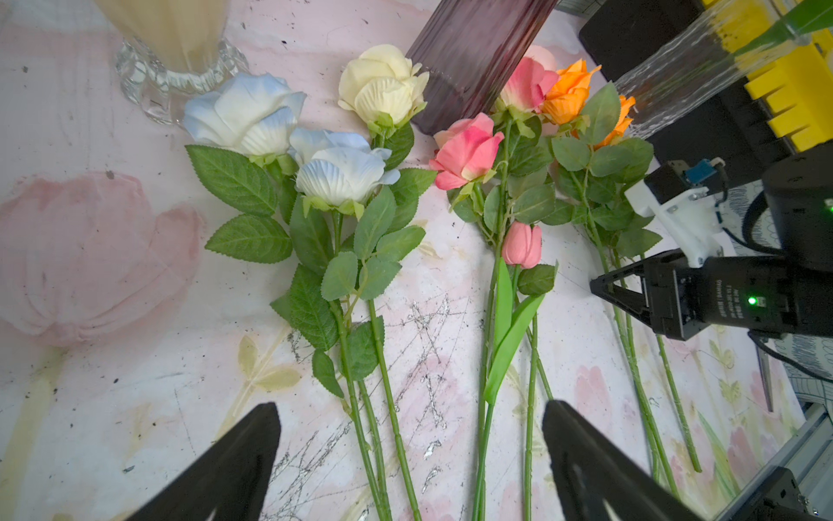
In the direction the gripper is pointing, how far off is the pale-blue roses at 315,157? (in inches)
Still 5.6 in.
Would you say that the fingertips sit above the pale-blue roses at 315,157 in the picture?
No.
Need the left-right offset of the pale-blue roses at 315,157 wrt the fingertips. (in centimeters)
From here, 6.5 cm left.
